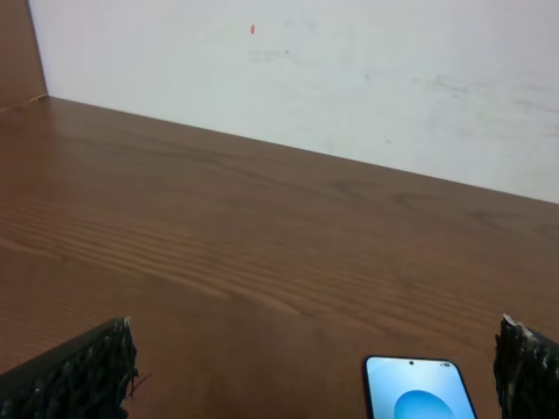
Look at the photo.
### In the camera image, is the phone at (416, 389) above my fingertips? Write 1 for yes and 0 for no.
0

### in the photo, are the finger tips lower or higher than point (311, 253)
lower

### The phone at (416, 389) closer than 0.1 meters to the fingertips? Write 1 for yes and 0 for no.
0

